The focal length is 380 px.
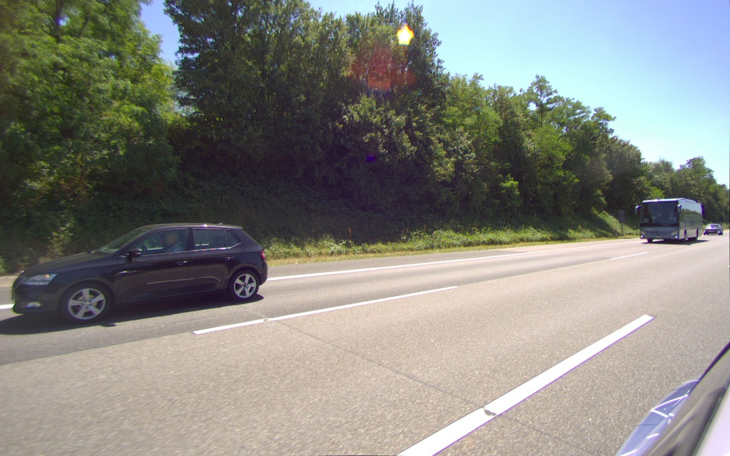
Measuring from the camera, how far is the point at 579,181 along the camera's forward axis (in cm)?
4113

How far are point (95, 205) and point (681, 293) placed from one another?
59.5 feet

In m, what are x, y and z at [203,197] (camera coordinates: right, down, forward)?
(-7.48, -1.22, 17.98)

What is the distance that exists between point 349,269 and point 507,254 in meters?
9.26

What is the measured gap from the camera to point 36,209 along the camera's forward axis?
1343 centimetres

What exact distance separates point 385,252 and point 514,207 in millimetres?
20403

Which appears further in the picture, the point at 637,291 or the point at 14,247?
the point at 14,247

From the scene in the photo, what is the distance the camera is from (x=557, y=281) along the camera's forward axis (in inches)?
381

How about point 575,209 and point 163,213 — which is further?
point 575,209

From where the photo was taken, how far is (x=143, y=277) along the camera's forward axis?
6.10 meters

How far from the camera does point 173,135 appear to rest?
20.4 metres

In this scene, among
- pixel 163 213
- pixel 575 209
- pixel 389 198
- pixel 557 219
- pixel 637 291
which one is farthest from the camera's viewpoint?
pixel 575 209

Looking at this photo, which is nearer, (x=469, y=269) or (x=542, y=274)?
(x=542, y=274)

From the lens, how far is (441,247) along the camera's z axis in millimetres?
22884

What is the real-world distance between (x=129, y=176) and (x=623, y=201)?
66.0 metres

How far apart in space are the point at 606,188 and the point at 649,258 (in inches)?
2087

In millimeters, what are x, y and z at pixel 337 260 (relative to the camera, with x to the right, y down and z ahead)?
(-902, 1412, 15022)

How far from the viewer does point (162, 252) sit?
6.42 m

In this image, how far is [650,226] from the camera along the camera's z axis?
99.3ft

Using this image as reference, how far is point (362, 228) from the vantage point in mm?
21919

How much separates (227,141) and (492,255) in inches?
571

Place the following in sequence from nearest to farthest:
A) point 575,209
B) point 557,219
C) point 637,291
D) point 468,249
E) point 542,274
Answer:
point 637,291
point 542,274
point 468,249
point 557,219
point 575,209

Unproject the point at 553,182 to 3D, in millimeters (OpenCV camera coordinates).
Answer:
(20394, -4220, 39799)
